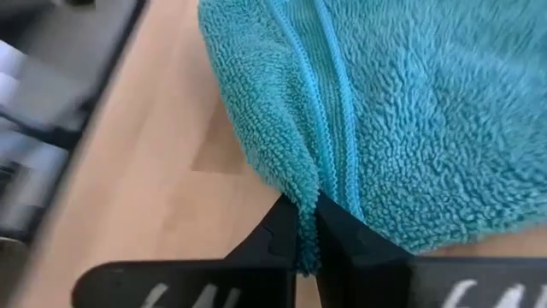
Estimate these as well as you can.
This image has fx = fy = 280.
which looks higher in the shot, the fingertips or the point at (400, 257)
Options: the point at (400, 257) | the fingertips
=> the fingertips
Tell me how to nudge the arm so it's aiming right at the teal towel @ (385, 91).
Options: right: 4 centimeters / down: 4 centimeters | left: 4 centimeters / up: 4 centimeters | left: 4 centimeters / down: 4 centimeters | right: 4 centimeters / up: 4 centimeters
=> right: 4 centimeters / up: 4 centimeters
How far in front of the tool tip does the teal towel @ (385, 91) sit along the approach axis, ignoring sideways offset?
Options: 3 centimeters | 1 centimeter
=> 3 centimeters
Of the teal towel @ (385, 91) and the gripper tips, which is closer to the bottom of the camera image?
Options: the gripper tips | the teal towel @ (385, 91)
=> the gripper tips
